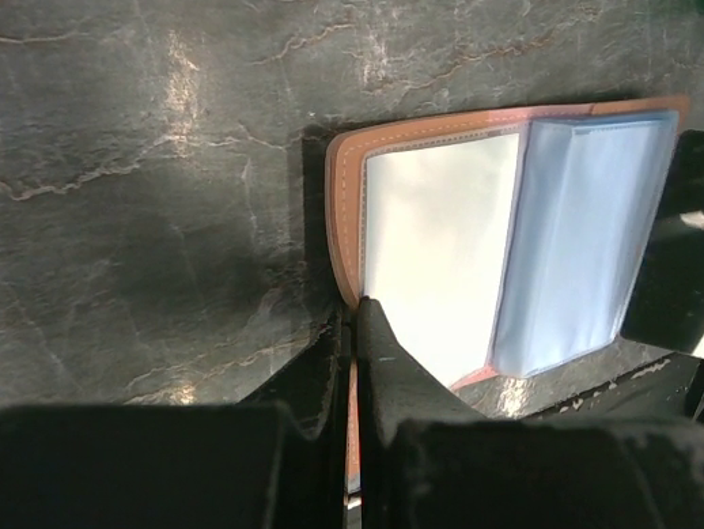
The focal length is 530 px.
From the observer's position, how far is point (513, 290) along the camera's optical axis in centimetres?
18.6

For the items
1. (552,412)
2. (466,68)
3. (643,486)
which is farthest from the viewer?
(552,412)

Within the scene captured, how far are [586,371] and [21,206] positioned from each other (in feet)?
0.83

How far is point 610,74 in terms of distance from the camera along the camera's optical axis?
0.18 metres

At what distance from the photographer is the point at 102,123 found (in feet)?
0.34

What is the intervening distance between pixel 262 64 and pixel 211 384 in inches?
3.21

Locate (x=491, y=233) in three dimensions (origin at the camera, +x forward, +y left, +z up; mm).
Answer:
(172, -45, 10)

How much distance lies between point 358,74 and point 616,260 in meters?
0.13

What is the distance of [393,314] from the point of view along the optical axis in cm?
16.1

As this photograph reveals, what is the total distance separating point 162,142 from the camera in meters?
0.11

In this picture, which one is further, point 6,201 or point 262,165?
point 262,165

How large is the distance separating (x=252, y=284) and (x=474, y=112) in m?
0.08

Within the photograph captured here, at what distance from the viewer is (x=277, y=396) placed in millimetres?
85

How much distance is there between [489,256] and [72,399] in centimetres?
12.6

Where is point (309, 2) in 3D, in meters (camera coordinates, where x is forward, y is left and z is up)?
(0.114, 0.009, 0.057)

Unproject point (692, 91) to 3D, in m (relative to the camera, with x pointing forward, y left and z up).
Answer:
(0.218, -0.144, 0.073)

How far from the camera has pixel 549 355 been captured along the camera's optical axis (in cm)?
19.9

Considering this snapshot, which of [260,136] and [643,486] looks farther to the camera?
[260,136]

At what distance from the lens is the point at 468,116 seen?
149 mm

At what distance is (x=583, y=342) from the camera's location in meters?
0.21

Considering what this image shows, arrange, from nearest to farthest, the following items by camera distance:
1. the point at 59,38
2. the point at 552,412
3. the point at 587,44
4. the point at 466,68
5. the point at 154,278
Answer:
the point at 59,38 < the point at 154,278 < the point at 466,68 < the point at 587,44 < the point at 552,412

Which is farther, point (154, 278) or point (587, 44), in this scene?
point (587, 44)

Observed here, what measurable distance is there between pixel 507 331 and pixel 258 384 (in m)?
0.09
